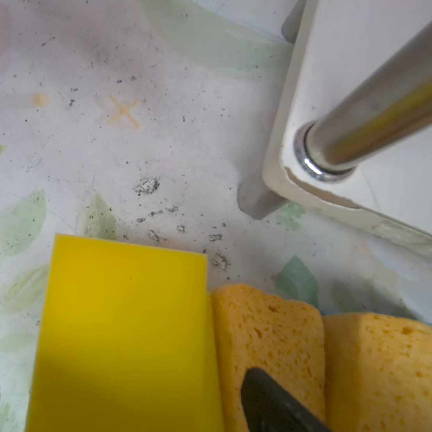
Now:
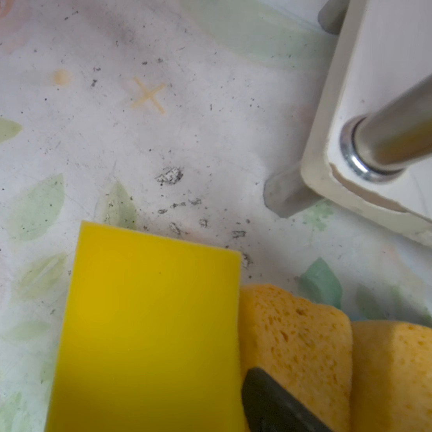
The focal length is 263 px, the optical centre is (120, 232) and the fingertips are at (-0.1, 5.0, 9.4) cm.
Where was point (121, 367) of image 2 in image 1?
[97, 369]
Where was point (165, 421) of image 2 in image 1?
[141, 418]
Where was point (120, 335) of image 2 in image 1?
[96, 338]
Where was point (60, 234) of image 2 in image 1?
[43, 247]
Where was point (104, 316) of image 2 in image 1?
[80, 321]
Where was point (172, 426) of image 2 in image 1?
[148, 423]
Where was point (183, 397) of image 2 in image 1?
[157, 394]
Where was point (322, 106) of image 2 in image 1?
[280, 113]
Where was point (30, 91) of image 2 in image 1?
[11, 113]
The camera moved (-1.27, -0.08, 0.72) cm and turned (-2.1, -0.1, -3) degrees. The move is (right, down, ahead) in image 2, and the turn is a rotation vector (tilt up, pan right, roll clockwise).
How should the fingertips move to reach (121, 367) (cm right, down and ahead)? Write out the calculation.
In image 1: (97, 369)
Lens distortion: small
Without the rotation = (97, 369) rotated by (2.1, 0.1, 3) degrees = (91, 356)
Shift in x = 91 - 121 = -30 px
Pixels from centre = 91 - 120 = -29 px
Depth = (focal length * move right - pixels from centre * move ahead) / shift = (263 * (-1.27) - (-29) * 0.72) / (-30) = (-334.01 - (-20.88)) / (-30) = -313.13 / (-30) = 10.4 cm
Right of the camera ~ 0.0 cm
Down from the camera ~ 5.0 cm
From the fingertips = (right, down, depth) - fingertips = (0.0, 5.0, 10.4) - (-0.1, 5.0, 9.4) = (0.1, 0.0, 1.0) cm
Between the fingers? maybe
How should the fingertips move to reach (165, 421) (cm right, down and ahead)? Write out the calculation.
In image 1: (141, 418)
Lens distortion: small
Without the rotation = (141, 418) rotated by (2.1, 0.1, 3) degrees = (132, 405)
Shift in x = 132 - 165 = -33 px
Pixels from centre = 132 - 120 = 12 px
Depth = (focal length * move right - pixels from centre * move ahead) / shift = (263 * (-1.27) - 12 * 0.72) / (-33) = (-334.01 - 8.64) / (-33) = -342.65 / (-33) = 10.4 cm
Right of the camera ~ 1.8 cm
Down from the camera ~ 7.0 cm
From the fingertips = (right, down, depth) - fingertips = (1.8, 7.0, 10.4) - (-0.1, 5.0, 9.4) = (1.9, 2.0, 1.0) cm
Between the fingers? no
